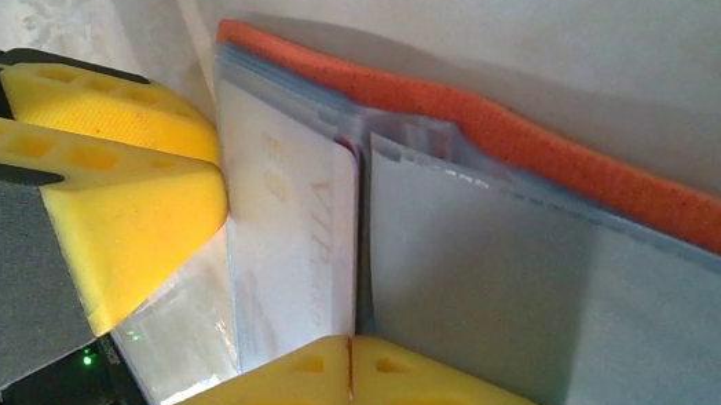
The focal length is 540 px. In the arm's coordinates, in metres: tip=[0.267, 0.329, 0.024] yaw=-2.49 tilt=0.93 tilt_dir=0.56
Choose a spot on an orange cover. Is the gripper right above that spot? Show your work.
Orange cover: at (553, 163)
Spot straight below the gripper: (409, 334)
Error right in the picture ~ 0.026 m
Error up in the picture ~ 0.043 m
Picture right, in the arm's axes = (cos(yaw), sin(yaw)) = (cos(-2.49), sin(-2.49)) = (-0.795, -0.606)
Picture up, in the arm's axes = (-sin(yaw), cos(yaw)) = (0.606, -0.795)
Move = error right * picture right + error up * picture up = 0.026 * (-0.795, -0.606) + 0.043 * (0.606, -0.795) = (0.005, -0.050) m
New position = tip + move = (0.267, 0.329) + (0.005, -0.050) = (0.272, 0.279) m
Length of the move = sqrt(0.005**2 + (-0.050)**2) = 0.050 m
Lined up (within 0.02 m)? 0.050 >= 0.02, so no
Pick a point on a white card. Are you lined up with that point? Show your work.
White card: at (293, 239)
Spot straight below the gripper: (409, 334)
Error right in the picture ~ -0.020 m
Error up in the picture ~ 0.015 m
Picture right, in the arm's axes = (cos(yaw), sin(yaw)) = (cos(-2.49), sin(-2.49)) = (-0.795, -0.606)
Picture up, in the arm's axes = (-sin(yaw), cos(yaw)) = (0.606, -0.795)
Move = error right * picture right + error up * picture up = -0.020 * (-0.795, -0.606) + 0.015 * (0.606, -0.795) = (0.025, 0.000) m
New position = tip + move = (0.267, 0.329) + (0.025, 0.000) = (0.292, 0.329) m
Length of the move = sqrt(0.025**2 + 0.000**2) = 0.025 m
Lined up (within 0.02 m)? 0.025 >= 0.02, so no
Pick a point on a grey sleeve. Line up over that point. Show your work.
Grey sleeve: at (485, 281)
Spot straight below the gripper: (409, 334)
Error right in the picture ~ 0.023 m
Error up in the picture ~ 0.027 m
Picture right, in the arm's axes = (cos(yaw), sin(yaw)) = (cos(-2.49), sin(-2.49)) = (-0.795, -0.606)
Picture up, in the arm's axes = (-sin(yaw), cos(yaw)) = (0.606, -0.795)
Move = error right * picture right + error up * picture up = 0.023 * (-0.795, -0.606) + 0.027 * (0.606, -0.795) = (-0.002, -0.035) m
New position = tip + move = (0.267, 0.329) + (-0.002, -0.035) = (0.265, 0.294) m
Length of the move = sqrt((-0.002)**2 + (-0.035)**2) = 0.035 m
Already lined up (within 0.02 m)? 0.035 >= 0.02, so no
